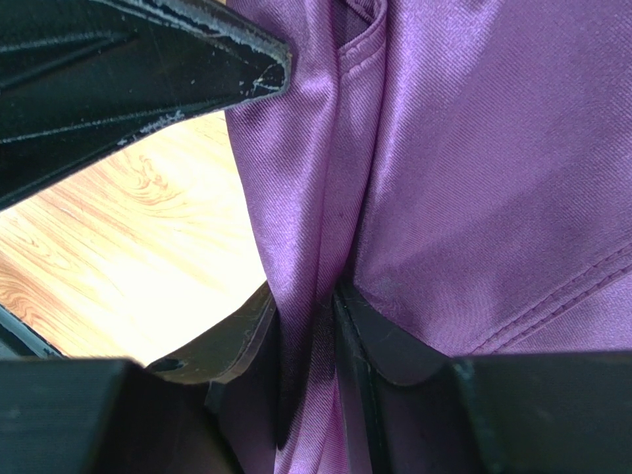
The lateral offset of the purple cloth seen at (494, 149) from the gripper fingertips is 1.9 in right.
